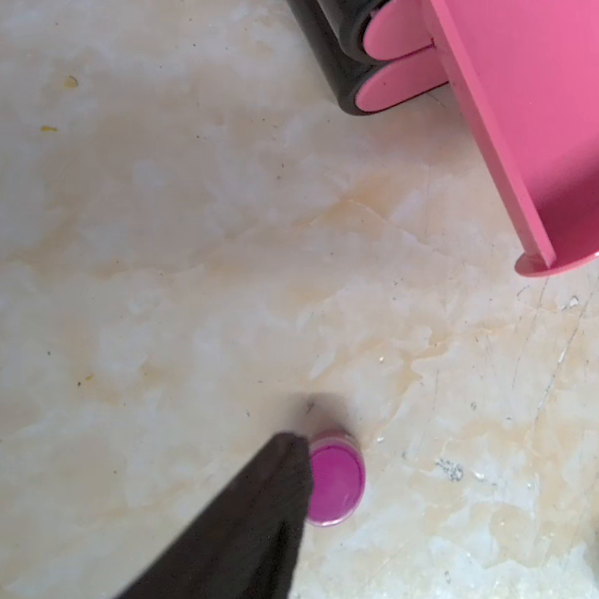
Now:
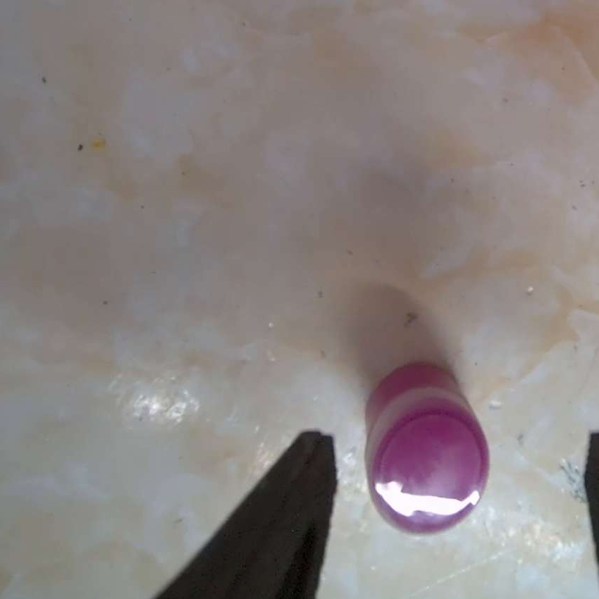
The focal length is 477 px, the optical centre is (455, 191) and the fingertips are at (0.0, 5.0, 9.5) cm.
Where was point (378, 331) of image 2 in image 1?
[291, 423]
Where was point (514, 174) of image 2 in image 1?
[350, 294]
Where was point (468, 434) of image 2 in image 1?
[355, 467]
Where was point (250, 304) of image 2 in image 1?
[205, 438]
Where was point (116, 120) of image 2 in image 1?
[97, 359]
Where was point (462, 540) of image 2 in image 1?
[384, 537]
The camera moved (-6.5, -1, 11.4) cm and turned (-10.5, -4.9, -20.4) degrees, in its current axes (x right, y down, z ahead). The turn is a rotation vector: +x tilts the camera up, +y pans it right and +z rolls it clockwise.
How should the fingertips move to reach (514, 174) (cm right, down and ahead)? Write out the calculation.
In image 1: (350, 294)
Lens distortion: small
With the camera's turn undone = (350, 294) rotated by (10.5, 4.9, 20.4) degrees = (380, 172)
Parallax in x = 380 - 514 = -134 px
Pixels from centre = 380 - 455 = -75 px
Depth = (focal length * move right - pixels from centre * move ahead) / parallax = (477 * (-6.5) - (-75) * 11.4) / (-134) = (-3100.5 - (-855)) / (-134) = -2245.5 / (-134) = 16.8 cm
Right of the camera = (x - centre x) * depth / focal length = (514 - 455) * 16.8 / 477 = 2.1 cm
Down from the camera = (y - centre y) * depth / focal length = (174 - 191) * 16.8 / 477 = -0.6 cm
From the fingertips = (right, down, depth) - fingertips = (2.1, -0.6, 16.8) - (0.0, 5.0, 9.5) = (2.1, -5.6, 7.3) cm
Between the fingers? no
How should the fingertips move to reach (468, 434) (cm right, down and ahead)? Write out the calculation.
In image 1: (355, 467)
Lens distortion: small
With the camera's turn undone = (355, 467) rotated by (10.5, 4.9, 20.4) degrees = (335, 319)
Parallax in x = 335 - 468 = -133 px
Pixels from centre = 335 - 455 = -120 px
Depth = (focal length * move right - pixels from centre * move ahead) / parallax = (477 * (-6.5) - (-120) * 11.4) / (-133) = (-3100.5 - (-1368)) / (-133) = -1732.5 / (-133) = 13.0 cm
Right of the camera: about 0.3 cm
Down from the camera: about 6.2 cm
From the fingertips = (right, down, depth) - fingertips = (0.3, 6.2, 13.0) - (0.0, 5.0, 9.5) = (0.3, 1.2, 3.5) cm
Between the fingers? no
